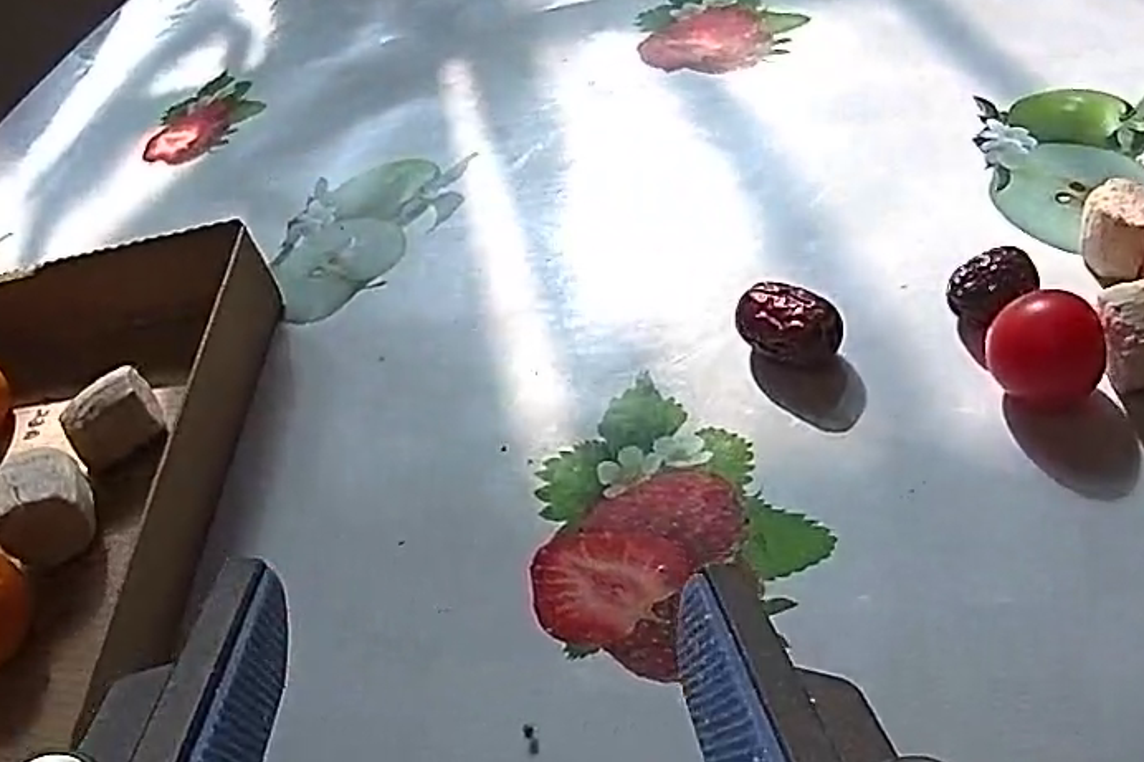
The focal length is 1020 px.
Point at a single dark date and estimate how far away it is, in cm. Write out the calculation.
Location: (791, 321)
Edges: (734, 311), (842, 342)
Size in the image = √((842 - 734)² + (342 - 311)²) = 112 px
True size ≈ 3.1 cm
Depth = focal length · true size / size in the image = 1020 · 3.1 / 112 = 28.2 cm
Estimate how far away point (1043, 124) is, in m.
0.311
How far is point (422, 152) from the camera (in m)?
0.420
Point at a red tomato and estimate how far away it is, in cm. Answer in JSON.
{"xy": [1047, 349], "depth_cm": 22.0}
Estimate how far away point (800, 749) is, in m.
0.081
